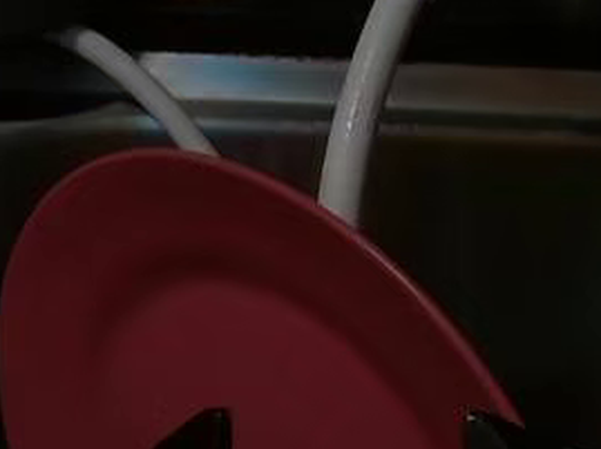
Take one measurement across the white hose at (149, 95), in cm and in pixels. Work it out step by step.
Physical size ≈ 6.9 cm
Edges: (70, 29), (215, 151)
Size in the image = sqrt((215 - 70)^2 + (151 - 29)^2) = 189 px
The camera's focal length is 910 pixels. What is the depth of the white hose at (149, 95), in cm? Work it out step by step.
Distance = focal length * physical size / size in the image = 910 * 6.9 / 189 = 33.2 cm
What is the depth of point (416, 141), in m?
0.328
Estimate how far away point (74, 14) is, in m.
0.323
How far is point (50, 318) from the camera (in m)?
0.263
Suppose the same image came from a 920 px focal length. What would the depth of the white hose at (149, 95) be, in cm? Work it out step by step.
Distance = focal length * physical size / size in the image = 920 * 6.9 / 189 = 33.6 cm
